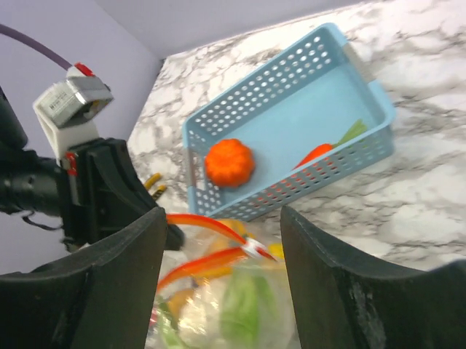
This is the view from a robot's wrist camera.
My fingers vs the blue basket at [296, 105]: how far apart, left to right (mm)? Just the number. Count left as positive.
-115
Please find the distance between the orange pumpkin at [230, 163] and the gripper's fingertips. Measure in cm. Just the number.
31
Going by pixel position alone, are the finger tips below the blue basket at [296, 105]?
yes
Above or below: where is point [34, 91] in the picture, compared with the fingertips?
above
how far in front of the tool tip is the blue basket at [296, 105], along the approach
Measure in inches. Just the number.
13
